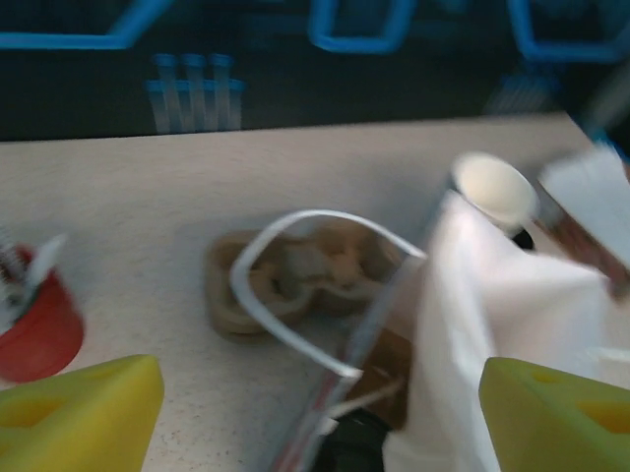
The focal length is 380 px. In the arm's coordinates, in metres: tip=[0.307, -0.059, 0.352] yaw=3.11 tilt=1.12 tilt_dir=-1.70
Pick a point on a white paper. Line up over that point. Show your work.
White paper: at (492, 305)
Going straight down, the gripper lands: below the image
Gap right in the image ~ 0.159 m
Gap up in the image ~ 0.102 m
Image right, in the arm's axes = (cos(yaw), sin(yaw)) = (cos(3.11), sin(3.11)) = (-1.000, 0.032)
Image up, in the arm's axes = (-sin(yaw), cos(yaw)) = (-0.032, -1.000)
Move = gap right * image right + gap up * image up = 0.159 * (-1.000, 0.032) + 0.102 * (-0.032, -1.000) = (-0.162, -0.097) m
Target = tip + move = (0.307, -0.059) + (-0.162, -0.097) = (0.145, -0.156) m
Distance to move = sqrt((-0.162)**2 + (-0.097)**2) = 0.189 m
Lined up already (within 0.02 m)? 0.189 >= 0.02, so no
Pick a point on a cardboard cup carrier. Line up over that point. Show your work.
Cardboard cup carrier: at (296, 280)
Going straight down, the gripper lands: below the image
Gap right in the image ~ 0.024 m
Gap up in the image ~ 0.172 m
Image right, in the arm's axes = (cos(yaw), sin(yaw)) = (cos(3.11), sin(3.11)) = (-1.000, 0.032)
Image up, in the arm's axes = (-sin(yaw), cos(yaw)) = (-0.032, -1.000)
Move = gap right * image right + gap up * image up = 0.024 * (-1.000, 0.032) + 0.172 * (-0.032, -1.000) = (-0.030, -0.171) m
Target = tip + move = (0.307, -0.059) + (-0.030, -0.171) = (0.277, -0.230) m
Distance to move = sqrt((-0.030)**2 + (-0.171)**2) = 0.174 m
Lined up already (within 0.02 m)? 0.174 >= 0.02, so no
